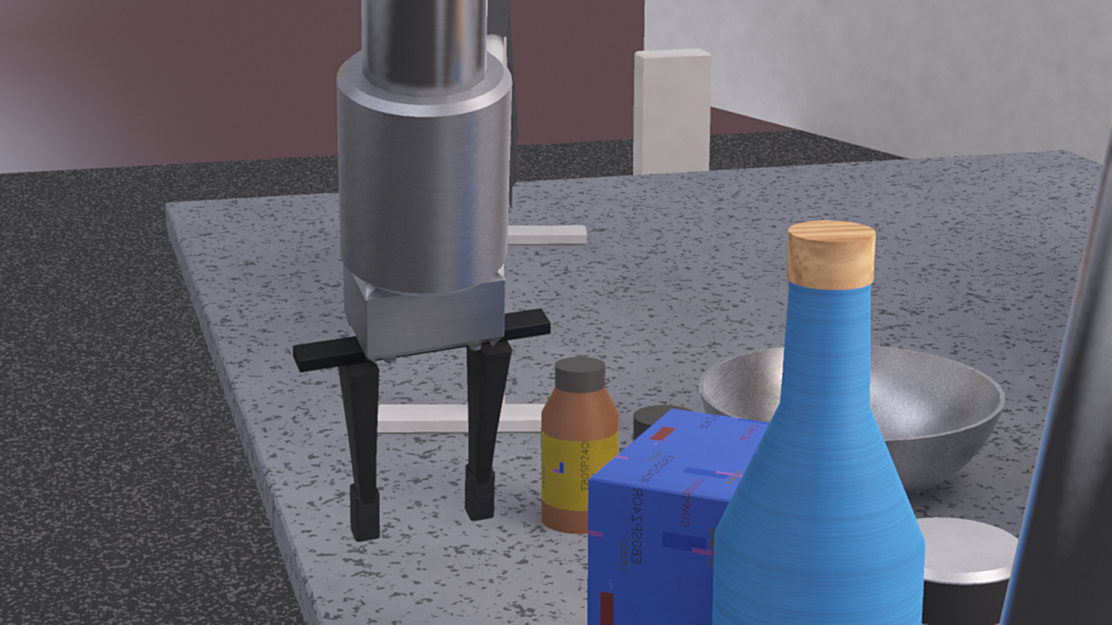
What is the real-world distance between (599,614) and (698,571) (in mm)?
50

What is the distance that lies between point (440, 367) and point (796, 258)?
84.7 cm

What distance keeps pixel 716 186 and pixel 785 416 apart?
139.8 centimetres

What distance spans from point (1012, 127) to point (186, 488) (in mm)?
2715

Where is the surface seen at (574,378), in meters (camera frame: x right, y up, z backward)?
(0.011, -0.039, -1.214)

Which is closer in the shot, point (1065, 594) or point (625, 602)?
point (1065, 594)

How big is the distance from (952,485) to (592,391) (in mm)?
256

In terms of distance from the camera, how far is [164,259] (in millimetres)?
4521

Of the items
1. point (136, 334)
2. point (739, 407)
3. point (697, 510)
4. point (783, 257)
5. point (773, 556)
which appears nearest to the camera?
point (773, 556)

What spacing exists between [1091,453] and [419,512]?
2.686 ft

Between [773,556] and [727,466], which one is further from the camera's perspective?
[727,466]

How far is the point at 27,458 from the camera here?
3334 mm

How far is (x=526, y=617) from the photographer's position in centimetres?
112.1

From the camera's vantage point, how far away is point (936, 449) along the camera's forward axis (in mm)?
1223

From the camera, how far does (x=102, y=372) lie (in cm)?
375.9

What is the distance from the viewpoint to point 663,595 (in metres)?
0.824

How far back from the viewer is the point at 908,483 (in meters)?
1.239

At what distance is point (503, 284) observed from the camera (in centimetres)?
78.7

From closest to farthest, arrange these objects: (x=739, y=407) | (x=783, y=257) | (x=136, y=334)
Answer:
1. (x=739, y=407)
2. (x=783, y=257)
3. (x=136, y=334)

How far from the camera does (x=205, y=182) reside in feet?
17.173

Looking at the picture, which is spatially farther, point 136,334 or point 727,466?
point 136,334

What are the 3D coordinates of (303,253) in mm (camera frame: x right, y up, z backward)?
(-227, 53, -1857)

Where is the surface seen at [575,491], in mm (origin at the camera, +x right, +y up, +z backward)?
(12, -106, -1225)
